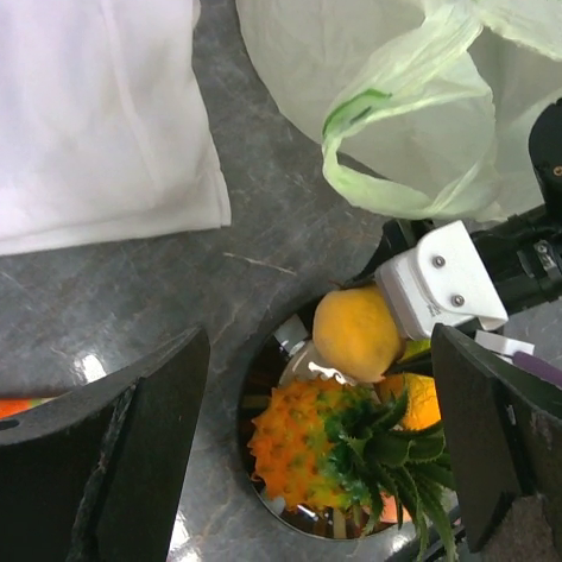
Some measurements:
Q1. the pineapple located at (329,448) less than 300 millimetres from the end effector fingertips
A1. Yes

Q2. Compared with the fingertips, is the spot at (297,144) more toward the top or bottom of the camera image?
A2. Top

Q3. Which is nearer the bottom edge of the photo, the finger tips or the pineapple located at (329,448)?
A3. The pineapple located at (329,448)

